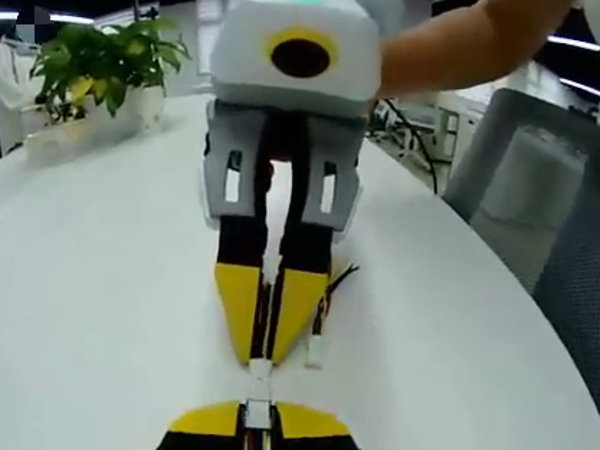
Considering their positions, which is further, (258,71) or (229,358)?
(229,358)

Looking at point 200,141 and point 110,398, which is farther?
point 200,141

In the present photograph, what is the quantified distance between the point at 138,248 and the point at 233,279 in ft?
0.443

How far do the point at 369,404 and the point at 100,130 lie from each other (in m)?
0.692

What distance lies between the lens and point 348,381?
0.133 meters

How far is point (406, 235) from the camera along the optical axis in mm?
266

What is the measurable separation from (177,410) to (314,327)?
0.276ft

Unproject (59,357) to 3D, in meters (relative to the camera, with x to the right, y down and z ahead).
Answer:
(-0.135, 0.072, 0.120)

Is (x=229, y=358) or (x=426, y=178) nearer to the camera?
(x=229, y=358)

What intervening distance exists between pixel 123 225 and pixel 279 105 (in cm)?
20.0

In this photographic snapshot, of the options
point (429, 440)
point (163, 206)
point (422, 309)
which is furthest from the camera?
point (163, 206)

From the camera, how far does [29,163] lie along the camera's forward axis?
1.723ft

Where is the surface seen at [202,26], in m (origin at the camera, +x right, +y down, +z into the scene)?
(-1.454, -3.329, 4.043)

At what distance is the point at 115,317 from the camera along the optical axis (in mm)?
155

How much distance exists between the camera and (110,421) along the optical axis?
9.6cm

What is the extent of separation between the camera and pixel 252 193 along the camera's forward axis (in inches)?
5.56

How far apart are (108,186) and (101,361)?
294mm

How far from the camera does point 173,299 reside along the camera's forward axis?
174 millimetres

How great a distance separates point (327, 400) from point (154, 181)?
33.0 centimetres

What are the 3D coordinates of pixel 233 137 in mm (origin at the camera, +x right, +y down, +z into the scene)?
(-32, -44, 145)

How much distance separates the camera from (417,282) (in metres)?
0.205

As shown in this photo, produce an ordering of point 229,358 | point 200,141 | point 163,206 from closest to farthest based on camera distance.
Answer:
point 229,358
point 163,206
point 200,141

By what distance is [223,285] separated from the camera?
13.0 cm
